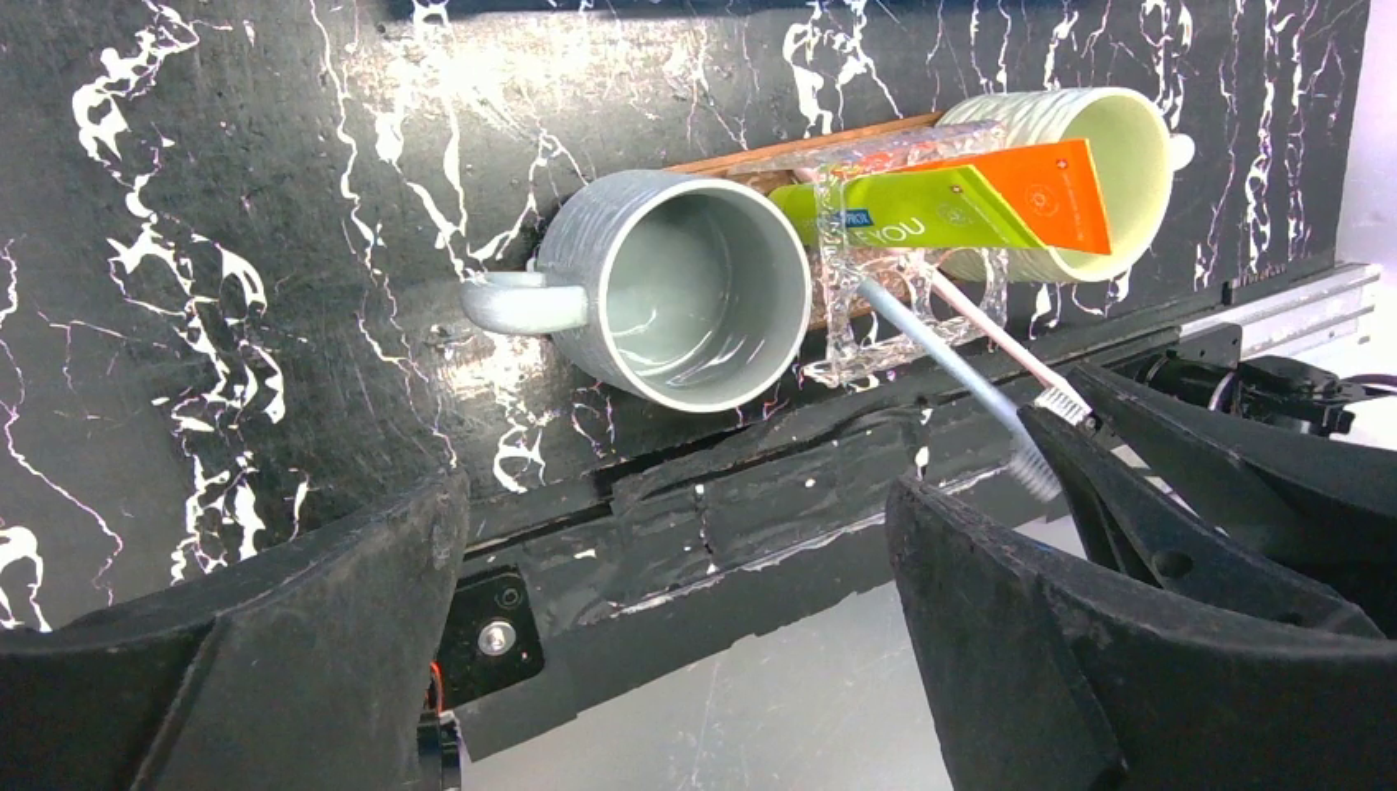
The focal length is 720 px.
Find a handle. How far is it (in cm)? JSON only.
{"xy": [516, 305], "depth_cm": 25.5}
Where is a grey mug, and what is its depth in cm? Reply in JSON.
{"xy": [661, 289], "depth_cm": 36.9}
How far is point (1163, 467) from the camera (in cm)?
21.9
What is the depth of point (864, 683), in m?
0.523
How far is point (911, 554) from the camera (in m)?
0.133
